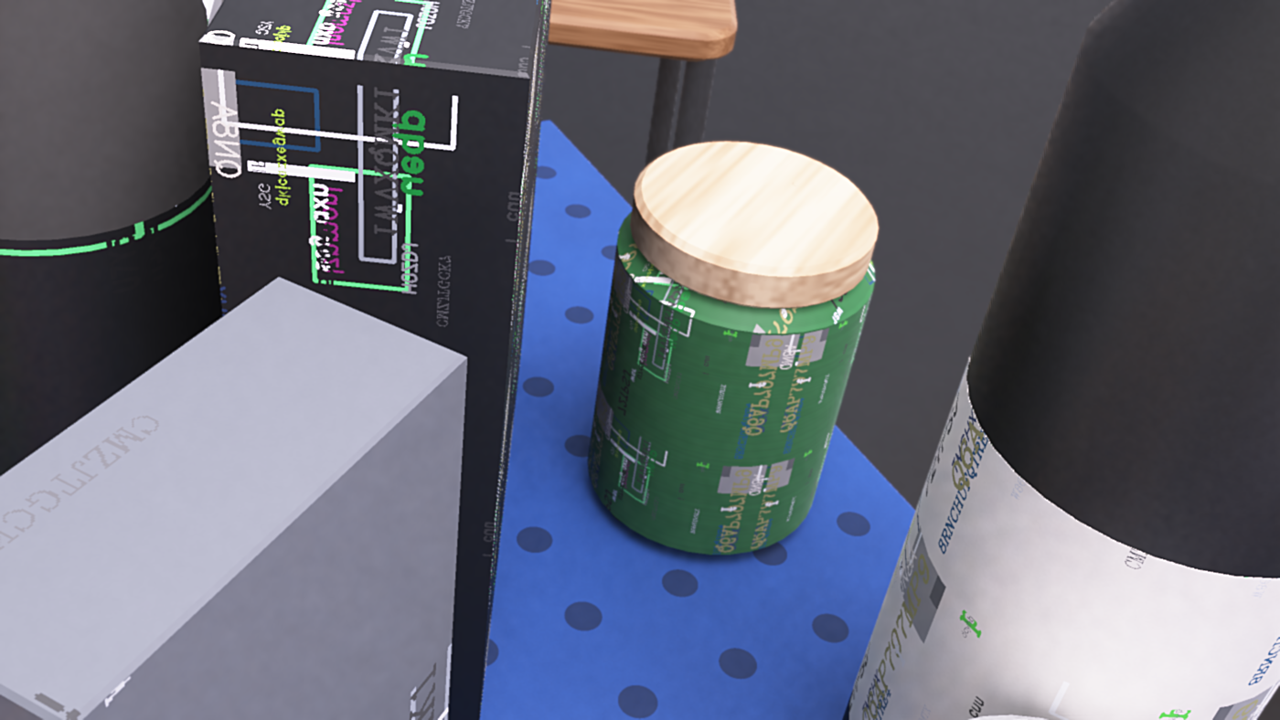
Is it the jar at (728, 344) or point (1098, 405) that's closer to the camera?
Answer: point (1098, 405)
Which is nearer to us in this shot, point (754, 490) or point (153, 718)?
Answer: point (153, 718)
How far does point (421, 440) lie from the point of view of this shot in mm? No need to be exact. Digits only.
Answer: 224
